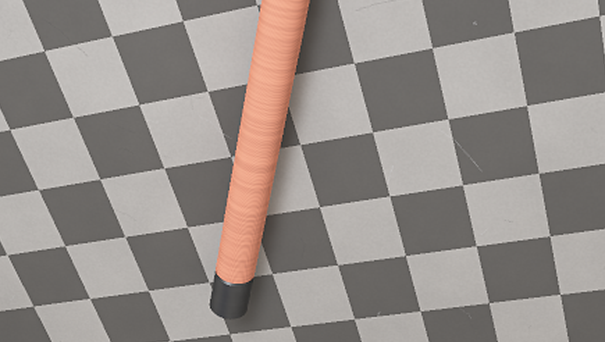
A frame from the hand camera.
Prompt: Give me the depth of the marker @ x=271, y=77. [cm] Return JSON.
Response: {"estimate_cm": 20.9}

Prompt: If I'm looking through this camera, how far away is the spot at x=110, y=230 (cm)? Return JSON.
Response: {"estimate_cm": 25.6}

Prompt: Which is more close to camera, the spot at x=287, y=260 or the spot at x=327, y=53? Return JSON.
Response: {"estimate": "spot at x=327, y=53"}

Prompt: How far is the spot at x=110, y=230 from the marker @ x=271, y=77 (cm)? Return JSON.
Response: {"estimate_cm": 7.9}

